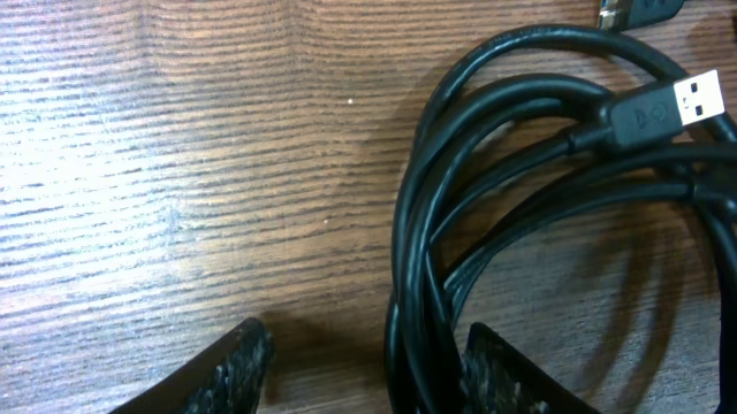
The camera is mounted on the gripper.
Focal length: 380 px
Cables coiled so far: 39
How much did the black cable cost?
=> I can't tell the cable's price from this photo.
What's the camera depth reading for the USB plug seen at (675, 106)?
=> 9.5 cm
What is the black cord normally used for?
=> Charging or connecting devices
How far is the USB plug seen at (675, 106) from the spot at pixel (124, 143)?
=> 14.0 cm
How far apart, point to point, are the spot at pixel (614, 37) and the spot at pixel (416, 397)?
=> 11.7 cm
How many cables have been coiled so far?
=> So far, 39 cables have been coiled.
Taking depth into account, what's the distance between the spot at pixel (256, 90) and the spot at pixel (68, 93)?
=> 4.4 cm
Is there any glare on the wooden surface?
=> Yes, bright glare on the left
